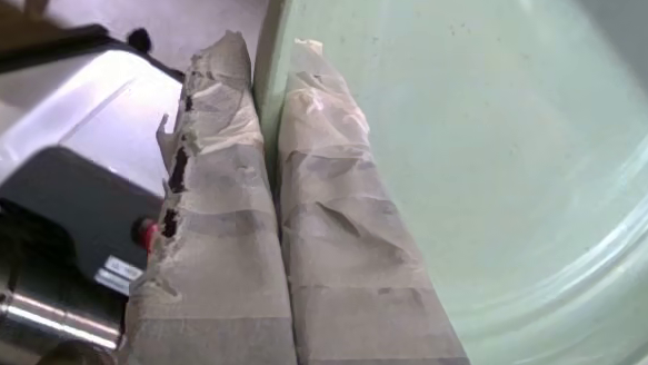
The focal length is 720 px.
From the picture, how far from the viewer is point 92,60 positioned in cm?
51.0

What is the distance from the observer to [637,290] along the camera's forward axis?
0.705 feet

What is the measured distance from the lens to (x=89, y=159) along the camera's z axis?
1.727ft

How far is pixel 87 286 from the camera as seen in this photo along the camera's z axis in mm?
626

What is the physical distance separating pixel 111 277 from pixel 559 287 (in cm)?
44.2

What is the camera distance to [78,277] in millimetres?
621

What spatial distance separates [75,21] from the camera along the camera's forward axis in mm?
728

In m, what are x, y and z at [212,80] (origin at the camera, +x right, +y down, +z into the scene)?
(-0.019, -0.018, 0.124)

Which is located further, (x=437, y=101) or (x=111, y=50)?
(x=111, y=50)

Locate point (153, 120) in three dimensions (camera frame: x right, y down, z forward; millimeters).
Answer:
(-133, -48, 553)

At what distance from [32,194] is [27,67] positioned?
94 mm

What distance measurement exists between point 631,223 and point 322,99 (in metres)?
0.130

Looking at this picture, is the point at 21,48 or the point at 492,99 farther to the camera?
the point at 21,48

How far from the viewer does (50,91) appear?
49.6 cm

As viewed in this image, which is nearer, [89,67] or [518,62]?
[518,62]

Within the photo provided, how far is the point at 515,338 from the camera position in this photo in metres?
0.202

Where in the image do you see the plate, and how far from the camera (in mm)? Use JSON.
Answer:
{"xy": [578, 32], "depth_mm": 190}
